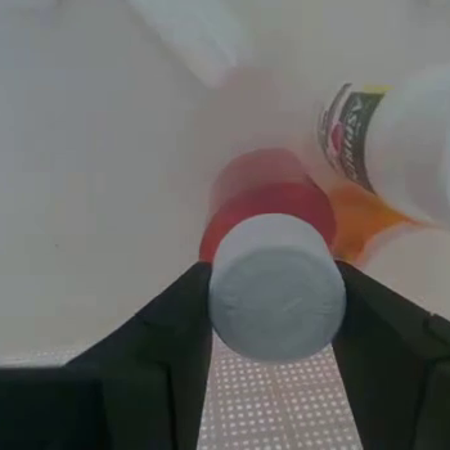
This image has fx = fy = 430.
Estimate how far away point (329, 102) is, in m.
0.178
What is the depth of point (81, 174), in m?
0.180
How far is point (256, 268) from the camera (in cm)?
8.6
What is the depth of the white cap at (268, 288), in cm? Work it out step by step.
Actual size: about 2.8 cm
Endpoints: (210, 288), (343, 288)
Apparent size = 343 - 210 = 133 px
Depth = focal length * actual size / apparent size = 430 * 2.8 / 133 = 9.1 cm
